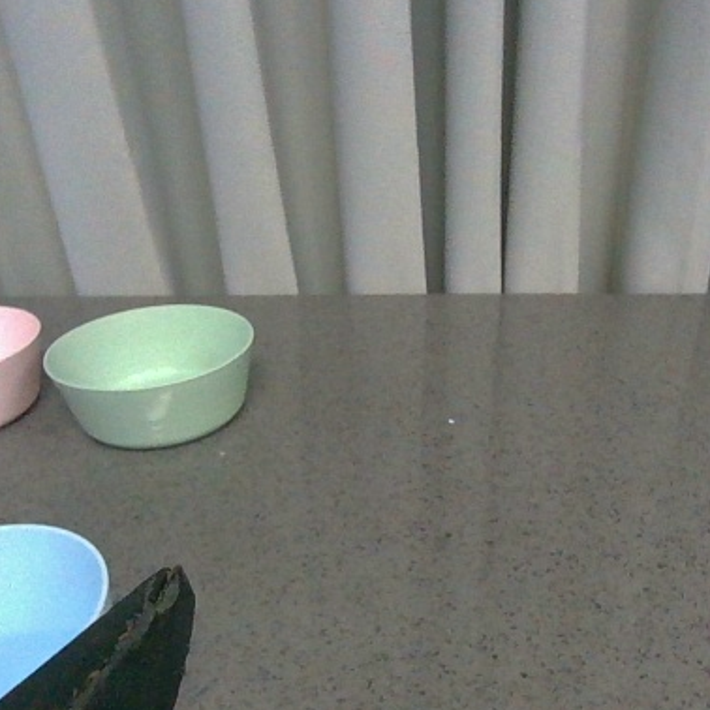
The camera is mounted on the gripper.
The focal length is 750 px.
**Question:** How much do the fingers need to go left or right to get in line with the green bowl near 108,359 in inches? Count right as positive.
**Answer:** -8

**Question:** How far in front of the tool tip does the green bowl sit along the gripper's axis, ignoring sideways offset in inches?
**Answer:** 14

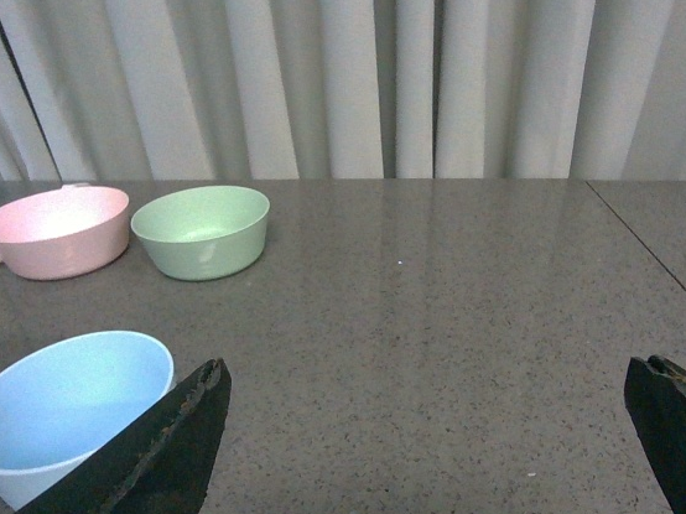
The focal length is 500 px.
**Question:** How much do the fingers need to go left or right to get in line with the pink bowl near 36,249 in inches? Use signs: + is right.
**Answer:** -11

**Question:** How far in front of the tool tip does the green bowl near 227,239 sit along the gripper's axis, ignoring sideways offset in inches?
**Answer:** 11

